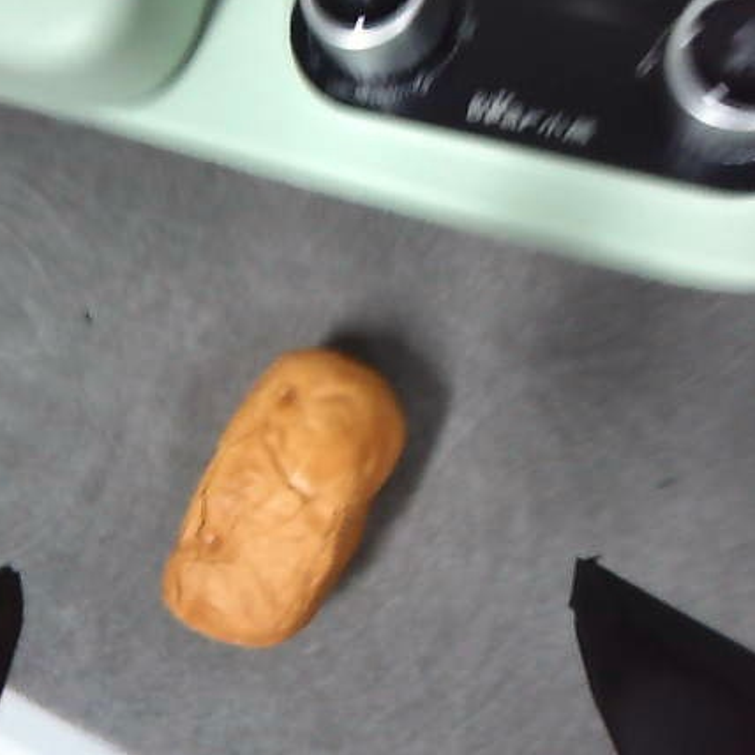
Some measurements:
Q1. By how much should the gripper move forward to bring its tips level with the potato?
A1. 8.7 centimeters

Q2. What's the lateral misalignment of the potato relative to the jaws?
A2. left by 0.3 centimeters

